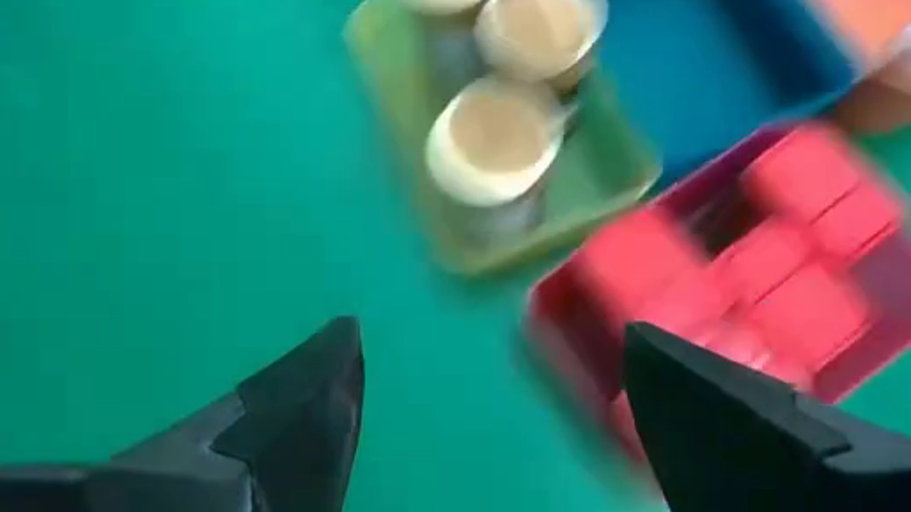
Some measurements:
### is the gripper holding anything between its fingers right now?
no, there's nothing held between the fingers.

### Determine the left-right offset of the magenta tray located at 908,296 from the fingertips. (Unit: m)
Just about 0.21 metres to the right.

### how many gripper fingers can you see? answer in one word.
two

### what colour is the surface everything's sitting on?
it's green, with a slight teal tint.

